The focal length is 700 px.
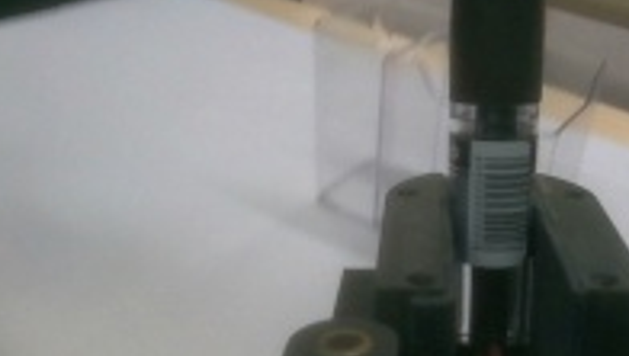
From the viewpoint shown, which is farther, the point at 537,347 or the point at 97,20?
the point at 97,20

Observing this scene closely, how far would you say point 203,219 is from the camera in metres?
0.38

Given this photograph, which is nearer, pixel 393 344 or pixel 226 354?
pixel 393 344

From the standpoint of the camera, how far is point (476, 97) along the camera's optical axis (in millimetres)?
91

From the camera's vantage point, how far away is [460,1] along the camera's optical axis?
0.296ft

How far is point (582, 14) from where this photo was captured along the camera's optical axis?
170.8 cm

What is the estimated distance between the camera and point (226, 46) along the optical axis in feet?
1.86

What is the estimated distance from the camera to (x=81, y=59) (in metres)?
0.54

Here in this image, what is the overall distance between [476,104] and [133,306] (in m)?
0.26

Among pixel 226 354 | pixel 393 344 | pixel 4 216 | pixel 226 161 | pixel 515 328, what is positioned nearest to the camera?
pixel 393 344

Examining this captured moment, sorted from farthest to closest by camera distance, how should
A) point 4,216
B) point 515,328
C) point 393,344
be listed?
point 4,216, point 515,328, point 393,344

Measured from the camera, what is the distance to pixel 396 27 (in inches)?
14.51

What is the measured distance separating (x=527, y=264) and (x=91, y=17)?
1.906ft

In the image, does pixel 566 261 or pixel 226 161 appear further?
pixel 226 161

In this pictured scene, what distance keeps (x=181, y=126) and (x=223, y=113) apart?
0.03m

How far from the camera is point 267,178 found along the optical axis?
41.0 centimetres

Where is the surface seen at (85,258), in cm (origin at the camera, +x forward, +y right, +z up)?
(35.0, -10.6, -3.8)

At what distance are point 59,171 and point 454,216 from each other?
1.161ft

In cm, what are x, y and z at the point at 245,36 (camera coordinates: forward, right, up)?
(58.6, -5.3, 11.5)

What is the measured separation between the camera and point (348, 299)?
0.276ft

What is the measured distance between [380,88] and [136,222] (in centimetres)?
14.5

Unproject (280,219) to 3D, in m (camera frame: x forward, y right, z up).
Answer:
(0.376, -0.016, -0.022)
